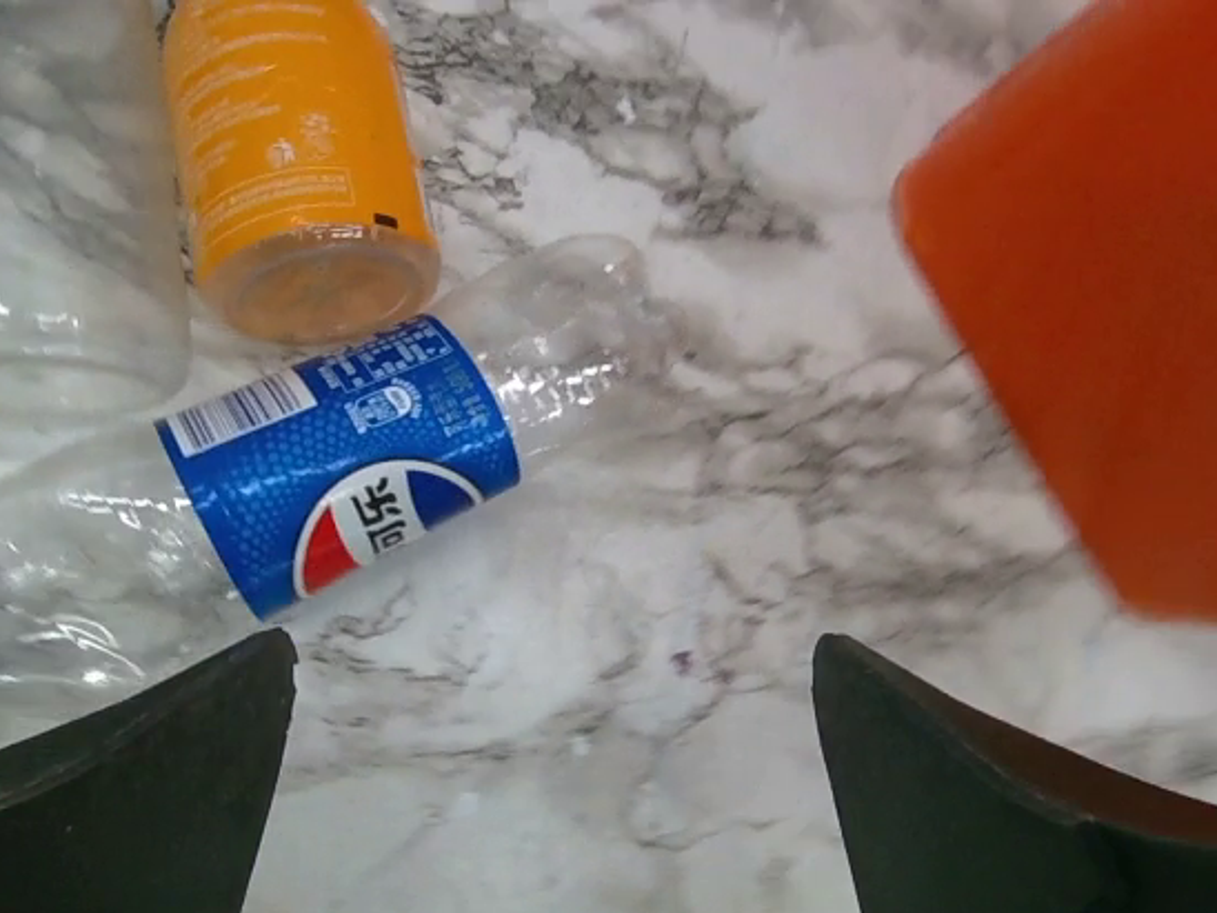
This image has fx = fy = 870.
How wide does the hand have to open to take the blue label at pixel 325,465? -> 2.0 in
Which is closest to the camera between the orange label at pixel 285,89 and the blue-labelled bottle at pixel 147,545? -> the orange label
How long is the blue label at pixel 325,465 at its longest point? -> 2.9 in
